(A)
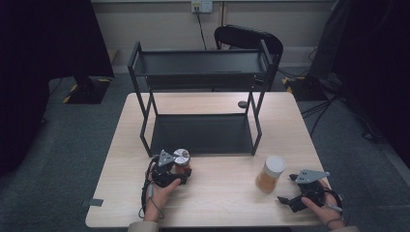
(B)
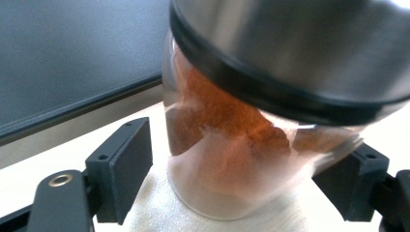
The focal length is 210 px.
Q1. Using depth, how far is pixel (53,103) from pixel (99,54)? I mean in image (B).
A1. around 5.0 centimetres

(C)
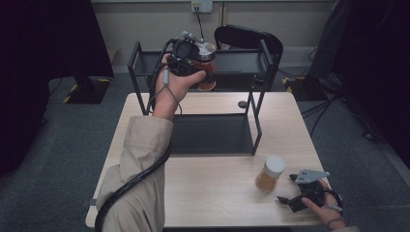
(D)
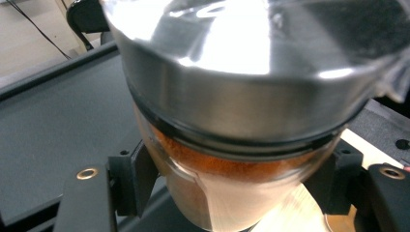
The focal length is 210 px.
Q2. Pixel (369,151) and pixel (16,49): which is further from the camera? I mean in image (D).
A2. pixel (16,49)

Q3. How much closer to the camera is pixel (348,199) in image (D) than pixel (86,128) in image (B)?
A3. 4.6 centimetres

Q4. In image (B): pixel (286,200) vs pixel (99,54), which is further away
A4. pixel (99,54)

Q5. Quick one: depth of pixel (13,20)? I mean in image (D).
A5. around 117.9 centimetres

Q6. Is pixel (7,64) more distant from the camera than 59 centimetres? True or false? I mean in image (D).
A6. true

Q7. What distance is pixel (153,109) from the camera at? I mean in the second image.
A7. around 13.4 centimetres

